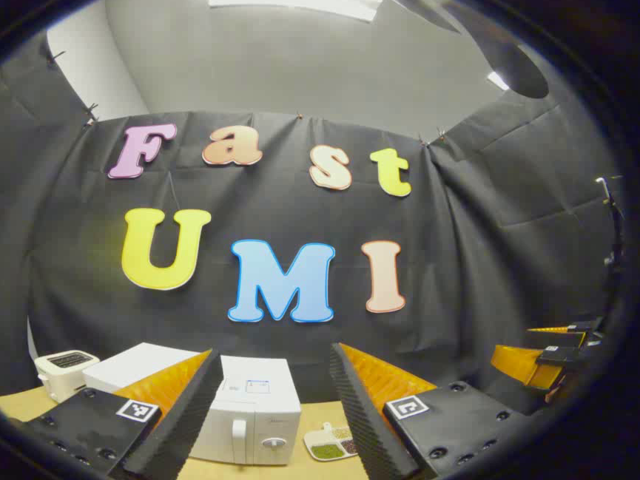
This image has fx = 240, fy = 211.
<question>Is point x=356, y=384 at less than 5 cm from the camera? Write 1 for yes and 0 for no.</question>
<answer>0</answer>
<question>Is point x=125, y=370 at less than 20 cm from the camera? Write 1 for yes and 0 for no.</question>
<answer>0</answer>
<question>Is point x=311, y=78 at less than 70 cm from the camera? Write 1 for yes and 0 for no.</question>
<answer>0</answer>
<question>Is point x=225, y=214 at less than 40 cm from the camera? Write 1 for yes and 0 for no.</question>
<answer>0</answer>
